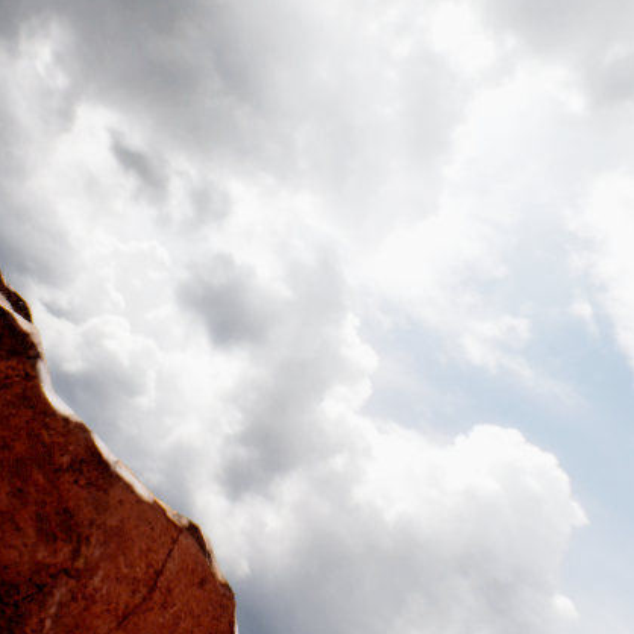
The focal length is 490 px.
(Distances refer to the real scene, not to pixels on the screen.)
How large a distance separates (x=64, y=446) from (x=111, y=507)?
230 centimetres

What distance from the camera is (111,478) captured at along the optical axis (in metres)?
14.9

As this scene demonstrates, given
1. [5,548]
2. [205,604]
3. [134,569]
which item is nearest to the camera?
[5,548]

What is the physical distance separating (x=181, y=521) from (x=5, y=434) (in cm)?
672

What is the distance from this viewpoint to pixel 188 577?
18.1 metres

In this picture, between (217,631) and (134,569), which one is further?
(217,631)

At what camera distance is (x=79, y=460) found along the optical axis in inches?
569

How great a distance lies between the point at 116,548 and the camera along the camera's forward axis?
51.0 feet

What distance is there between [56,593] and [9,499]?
10.1ft

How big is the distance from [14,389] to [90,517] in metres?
4.31

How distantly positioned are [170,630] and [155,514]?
4.50 metres

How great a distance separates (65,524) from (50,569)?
51.7 inches

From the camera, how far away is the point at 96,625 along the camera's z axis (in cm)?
1597

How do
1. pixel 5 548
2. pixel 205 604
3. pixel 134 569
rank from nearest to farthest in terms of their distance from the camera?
pixel 5 548 < pixel 134 569 < pixel 205 604

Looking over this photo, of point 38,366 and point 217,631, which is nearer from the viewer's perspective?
point 38,366

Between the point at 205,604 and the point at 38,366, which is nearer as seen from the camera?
the point at 38,366

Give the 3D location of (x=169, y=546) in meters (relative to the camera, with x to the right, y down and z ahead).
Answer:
(-4.95, 7.41, 17.11)

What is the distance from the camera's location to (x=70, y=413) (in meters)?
14.6

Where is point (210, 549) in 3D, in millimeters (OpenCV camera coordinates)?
(-4171, 8702, 19916)

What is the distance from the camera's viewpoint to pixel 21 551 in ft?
46.3

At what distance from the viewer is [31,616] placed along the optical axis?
1451cm

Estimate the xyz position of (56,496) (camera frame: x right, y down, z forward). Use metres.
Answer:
(-7.43, 4.96, 14.38)

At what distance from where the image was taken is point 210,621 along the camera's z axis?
19574mm
